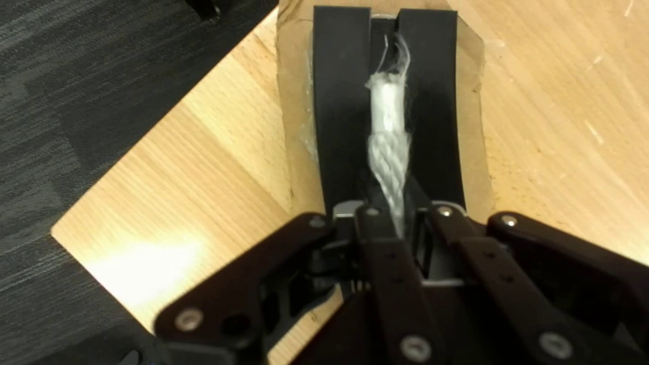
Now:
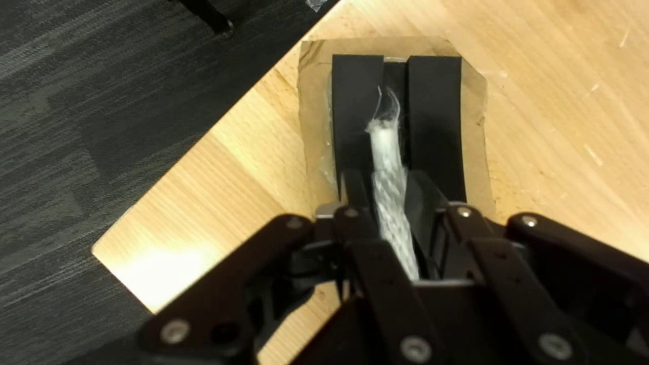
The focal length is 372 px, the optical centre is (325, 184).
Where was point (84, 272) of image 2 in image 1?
[63, 265]
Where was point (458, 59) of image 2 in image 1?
[453, 13]
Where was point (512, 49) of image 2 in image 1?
[511, 16]
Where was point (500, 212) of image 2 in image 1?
[496, 193]
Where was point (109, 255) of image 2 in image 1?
[70, 237]
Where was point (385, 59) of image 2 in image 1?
[373, 14]
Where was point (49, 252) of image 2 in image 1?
[27, 244]
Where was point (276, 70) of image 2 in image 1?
[254, 34]
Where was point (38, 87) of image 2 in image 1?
[15, 72]
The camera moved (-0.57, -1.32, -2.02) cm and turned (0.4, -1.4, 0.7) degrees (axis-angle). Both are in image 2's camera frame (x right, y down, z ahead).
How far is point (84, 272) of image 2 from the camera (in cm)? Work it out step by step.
Same point in image 1: (63, 265)
Lens distortion: small
Corrected for the turn = (63, 265) rotated by (-0.4, 1.4, -0.7) degrees = (77, 269)
Parallax in x = 77 - 84 = -7 px, too small to triangulate
Estimated depth ≈ 105.1 cm
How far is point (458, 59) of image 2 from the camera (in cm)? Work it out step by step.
Same point in image 1: (453, 13)
Lens distortion: small
Corrected for the turn = (453, 13) rotated by (-0.4, 1.4, -0.7) degrees = (461, 13)
Parallax in y = 13 - 59 = -46 px
Pixels from centre = 13 - 184 = -171 px
Depth = (focal length · move down - pixels from centre · move ahead) / parallax = (372 · (-1.32) - (-171) · (-2.02)) / (-46) = (-491.04 - 345.42) / (-46) = -836.46 / (-46) = 18.2 cm
